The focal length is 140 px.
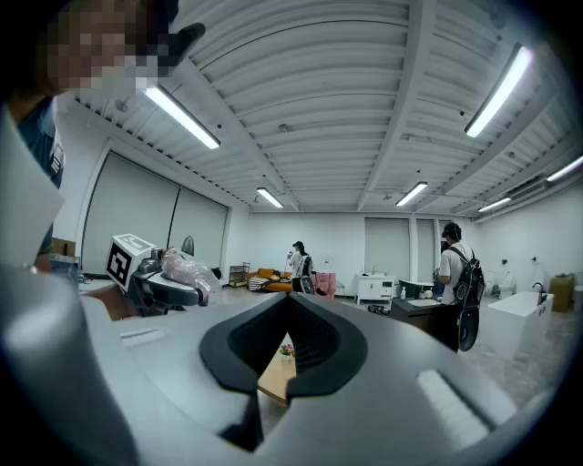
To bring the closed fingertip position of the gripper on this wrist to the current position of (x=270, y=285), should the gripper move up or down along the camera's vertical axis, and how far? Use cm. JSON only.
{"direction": "down", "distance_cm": 163.9}

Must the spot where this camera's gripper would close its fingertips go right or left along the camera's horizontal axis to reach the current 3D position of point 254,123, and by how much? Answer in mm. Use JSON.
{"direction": "left", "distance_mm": 484}

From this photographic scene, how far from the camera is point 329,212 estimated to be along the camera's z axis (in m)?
4.51

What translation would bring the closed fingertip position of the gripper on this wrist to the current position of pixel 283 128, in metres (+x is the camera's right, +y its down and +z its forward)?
(-0.094, -1.382, 1.469)

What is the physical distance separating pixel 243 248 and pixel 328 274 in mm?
3192

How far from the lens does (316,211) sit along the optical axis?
452.3 centimetres

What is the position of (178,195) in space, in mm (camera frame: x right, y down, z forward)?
(-2720, -836, 2748)

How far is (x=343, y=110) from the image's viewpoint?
123.6 cm

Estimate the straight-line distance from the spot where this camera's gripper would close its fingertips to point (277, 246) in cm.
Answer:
472.0

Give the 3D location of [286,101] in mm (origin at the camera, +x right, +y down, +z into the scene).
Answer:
(-55, -1429, 1206)

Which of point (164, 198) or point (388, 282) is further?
point (388, 282)

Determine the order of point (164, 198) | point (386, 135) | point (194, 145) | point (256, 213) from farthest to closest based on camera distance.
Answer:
point (256, 213) → point (164, 198) → point (194, 145) → point (386, 135)

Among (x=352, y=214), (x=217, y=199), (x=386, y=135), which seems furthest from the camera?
(x=352, y=214)

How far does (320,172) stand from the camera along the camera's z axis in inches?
103.52

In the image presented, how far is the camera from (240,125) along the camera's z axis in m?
1.52

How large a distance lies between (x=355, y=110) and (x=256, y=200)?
294.5 cm

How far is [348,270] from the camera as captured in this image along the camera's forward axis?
3.97 metres

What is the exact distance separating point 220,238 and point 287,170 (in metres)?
3.06

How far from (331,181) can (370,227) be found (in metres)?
2.30

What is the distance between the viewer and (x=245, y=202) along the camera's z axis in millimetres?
4882

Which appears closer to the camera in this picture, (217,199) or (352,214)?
(217,199)

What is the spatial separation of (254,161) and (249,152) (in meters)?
0.26

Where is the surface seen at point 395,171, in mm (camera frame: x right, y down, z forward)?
(1998, -1116, 2158)

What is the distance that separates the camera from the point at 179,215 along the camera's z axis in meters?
2.82

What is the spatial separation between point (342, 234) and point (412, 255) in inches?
96.40

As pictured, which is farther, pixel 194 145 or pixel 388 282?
pixel 388 282

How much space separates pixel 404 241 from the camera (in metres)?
3.77
